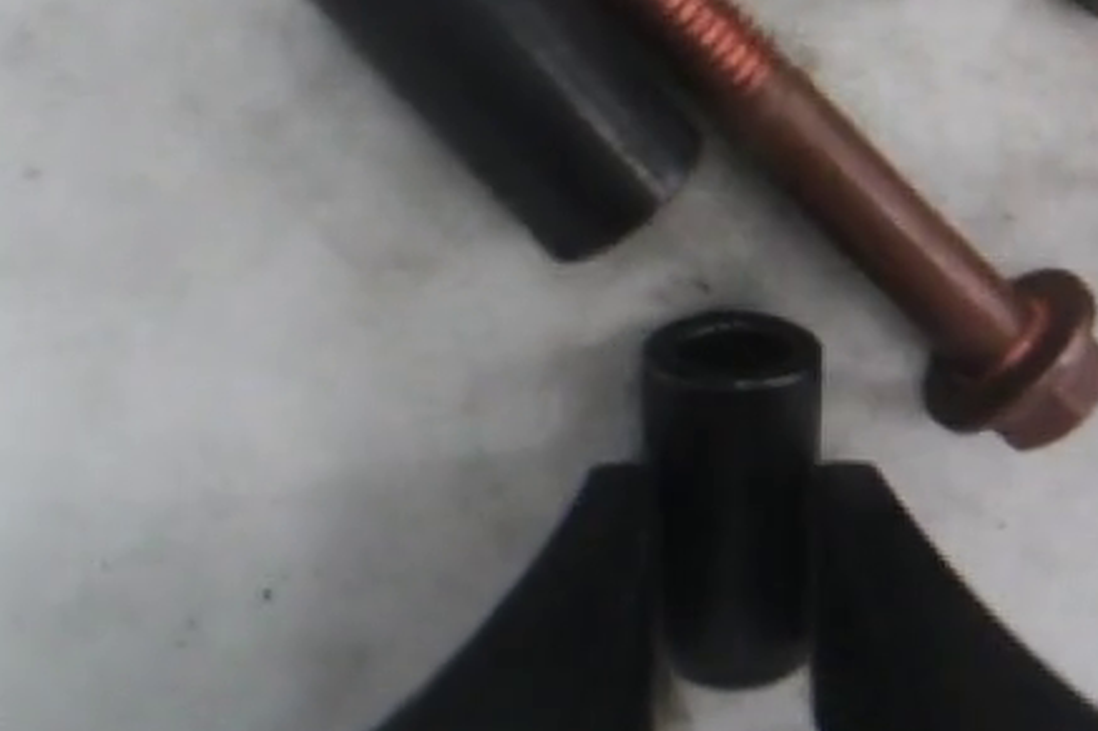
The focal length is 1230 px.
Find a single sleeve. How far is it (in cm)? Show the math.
Position in the image: (729, 420)
Edge pixels: (731, 310), (731, 689)
Size in pixels = 689 - 310 = 379 px
Actual size ≈ 3.6 cm
Distance from the camera = focal length · actual size / size in pixels = 1230 · 3.6 / 379 = 11.7 cm
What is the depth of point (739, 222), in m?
0.123
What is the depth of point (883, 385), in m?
0.131
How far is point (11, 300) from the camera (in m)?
0.109
